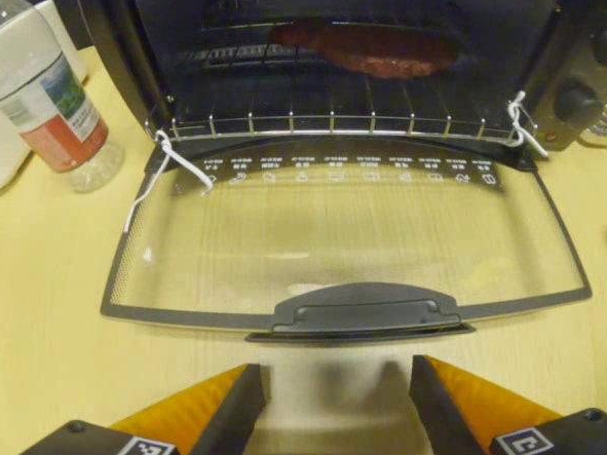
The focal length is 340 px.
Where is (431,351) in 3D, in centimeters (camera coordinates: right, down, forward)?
(7.1, 8.0, 16.3)

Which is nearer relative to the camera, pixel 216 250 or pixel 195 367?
pixel 195 367

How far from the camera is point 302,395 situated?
0.157 meters

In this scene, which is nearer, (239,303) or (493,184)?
(239,303)

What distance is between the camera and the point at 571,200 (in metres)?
0.210

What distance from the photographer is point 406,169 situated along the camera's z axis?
22.3 cm

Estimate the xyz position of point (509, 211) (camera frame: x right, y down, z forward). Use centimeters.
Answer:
(14.8, -1.3, 20.2)

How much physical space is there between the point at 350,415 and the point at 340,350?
0.043m

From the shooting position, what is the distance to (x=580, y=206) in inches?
8.14

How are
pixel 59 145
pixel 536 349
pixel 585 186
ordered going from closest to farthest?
pixel 536 349 < pixel 59 145 < pixel 585 186

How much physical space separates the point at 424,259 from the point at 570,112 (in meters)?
0.160

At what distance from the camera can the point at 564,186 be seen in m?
0.217

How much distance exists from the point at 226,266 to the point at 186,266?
2.6 centimetres

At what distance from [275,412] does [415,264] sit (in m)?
0.127

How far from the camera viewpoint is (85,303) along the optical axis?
191 millimetres

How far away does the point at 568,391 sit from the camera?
0.133m

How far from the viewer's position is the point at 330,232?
202mm

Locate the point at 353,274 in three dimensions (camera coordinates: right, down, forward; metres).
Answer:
(0.029, 0.031, 0.187)

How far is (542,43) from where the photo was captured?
131mm

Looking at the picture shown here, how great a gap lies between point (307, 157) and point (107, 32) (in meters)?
0.170

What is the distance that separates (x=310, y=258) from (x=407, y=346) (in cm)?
8.2

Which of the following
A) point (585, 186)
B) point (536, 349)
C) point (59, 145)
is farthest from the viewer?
point (585, 186)
